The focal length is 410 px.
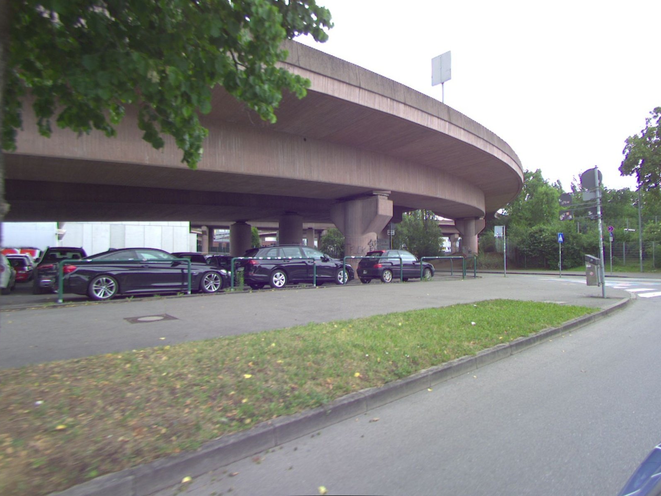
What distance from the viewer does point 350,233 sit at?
24240mm

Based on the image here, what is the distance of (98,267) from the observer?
10594 mm

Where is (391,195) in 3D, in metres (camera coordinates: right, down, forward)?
(4.11, -3.36, 27.31)

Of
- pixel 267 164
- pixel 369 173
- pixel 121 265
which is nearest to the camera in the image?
pixel 121 265

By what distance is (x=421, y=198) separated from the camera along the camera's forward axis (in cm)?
3020

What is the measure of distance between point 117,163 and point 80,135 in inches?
421

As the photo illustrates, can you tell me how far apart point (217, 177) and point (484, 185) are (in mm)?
30760

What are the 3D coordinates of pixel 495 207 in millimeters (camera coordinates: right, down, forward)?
(30205, -7089, 74056)

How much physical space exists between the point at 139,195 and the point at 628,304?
24415mm

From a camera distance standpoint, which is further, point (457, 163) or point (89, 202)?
point (457, 163)

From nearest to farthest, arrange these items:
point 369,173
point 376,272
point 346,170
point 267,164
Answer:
point 376,272
point 267,164
point 346,170
point 369,173

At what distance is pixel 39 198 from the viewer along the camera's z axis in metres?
21.9

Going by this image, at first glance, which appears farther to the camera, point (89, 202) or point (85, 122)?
point (89, 202)

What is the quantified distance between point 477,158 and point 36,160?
24579 mm

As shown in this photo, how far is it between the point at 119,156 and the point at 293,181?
25.8 ft

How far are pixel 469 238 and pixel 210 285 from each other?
151ft

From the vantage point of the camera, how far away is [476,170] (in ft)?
105

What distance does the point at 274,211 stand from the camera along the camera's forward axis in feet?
114

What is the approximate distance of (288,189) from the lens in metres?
21.8

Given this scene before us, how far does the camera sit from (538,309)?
8.34 m

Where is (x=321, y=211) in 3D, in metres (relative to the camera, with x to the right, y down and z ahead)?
(-0.84, -3.26, 37.92)

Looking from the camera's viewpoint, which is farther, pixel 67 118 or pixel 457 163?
pixel 457 163

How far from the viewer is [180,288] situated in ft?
38.6
